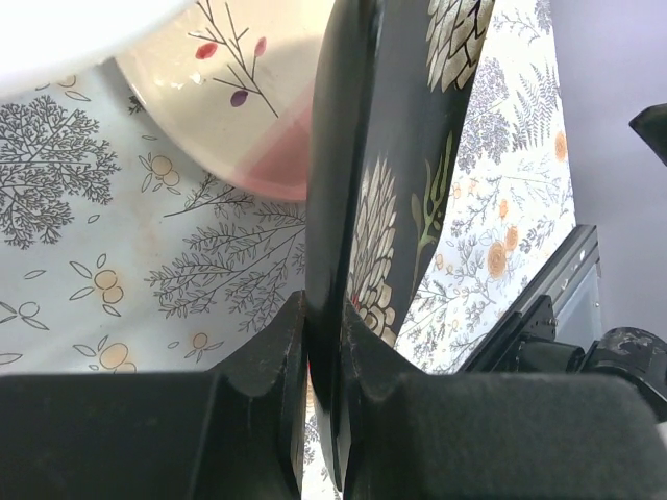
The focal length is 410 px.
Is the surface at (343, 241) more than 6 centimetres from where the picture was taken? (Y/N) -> Y.
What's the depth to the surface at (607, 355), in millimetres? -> Its depth is about 382 millimetres.
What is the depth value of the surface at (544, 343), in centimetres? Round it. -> Roughly 45 centimetres.
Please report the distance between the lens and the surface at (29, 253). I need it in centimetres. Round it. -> 17 centimetres.
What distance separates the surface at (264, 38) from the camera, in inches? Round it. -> 9 inches, roughly.
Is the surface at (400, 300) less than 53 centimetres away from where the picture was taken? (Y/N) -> Y.
